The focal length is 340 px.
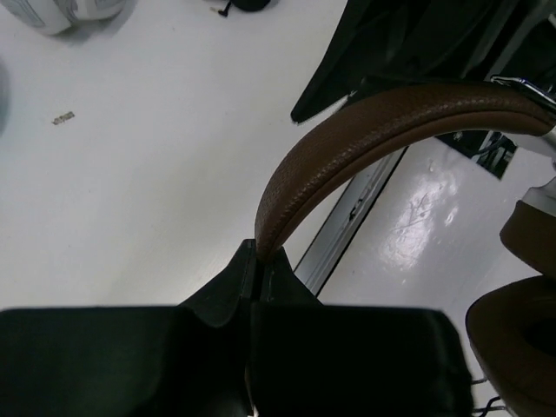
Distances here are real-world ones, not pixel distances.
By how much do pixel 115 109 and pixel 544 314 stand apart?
516mm

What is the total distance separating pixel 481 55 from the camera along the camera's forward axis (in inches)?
5.71

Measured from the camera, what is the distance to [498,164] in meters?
0.469

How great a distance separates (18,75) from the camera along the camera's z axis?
48.6cm

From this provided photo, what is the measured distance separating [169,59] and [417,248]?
43.8 centimetres

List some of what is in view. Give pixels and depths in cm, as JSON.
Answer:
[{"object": "headband", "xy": [365, 130], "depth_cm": 10.6}]

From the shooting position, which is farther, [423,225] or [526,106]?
[423,225]

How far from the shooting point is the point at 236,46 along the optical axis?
0.501 meters

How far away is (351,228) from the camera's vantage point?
0.458m

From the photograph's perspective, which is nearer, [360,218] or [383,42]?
[383,42]

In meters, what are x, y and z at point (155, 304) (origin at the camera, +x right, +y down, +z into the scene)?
(-0.154, 0.117, 0.430)

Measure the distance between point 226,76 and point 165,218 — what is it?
0.220 m

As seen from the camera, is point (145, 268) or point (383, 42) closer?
point (383, 42)

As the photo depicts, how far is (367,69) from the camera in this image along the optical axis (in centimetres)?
20.4

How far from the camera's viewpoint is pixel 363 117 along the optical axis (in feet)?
0.364

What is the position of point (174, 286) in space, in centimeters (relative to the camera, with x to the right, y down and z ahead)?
(-13.2, 9.5, 43.4)

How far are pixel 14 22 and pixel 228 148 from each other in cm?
37.7

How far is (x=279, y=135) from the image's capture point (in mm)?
476
